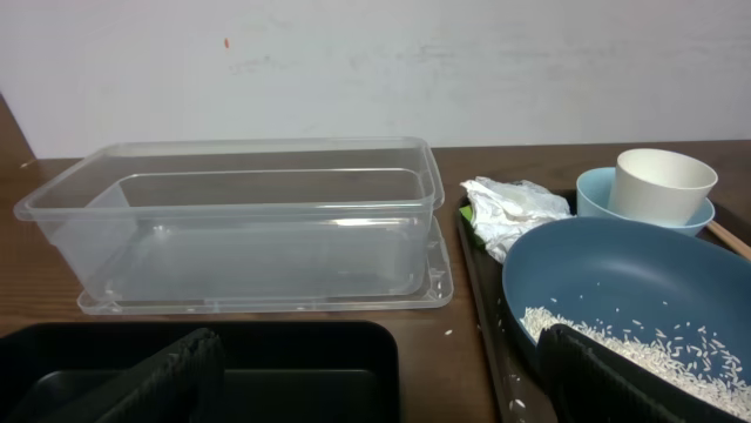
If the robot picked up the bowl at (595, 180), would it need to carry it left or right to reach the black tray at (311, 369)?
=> left
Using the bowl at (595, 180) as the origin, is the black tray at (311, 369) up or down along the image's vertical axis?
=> down
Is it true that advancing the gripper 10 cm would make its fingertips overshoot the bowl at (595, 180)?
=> no
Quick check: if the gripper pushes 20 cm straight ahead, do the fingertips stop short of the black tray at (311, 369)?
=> no
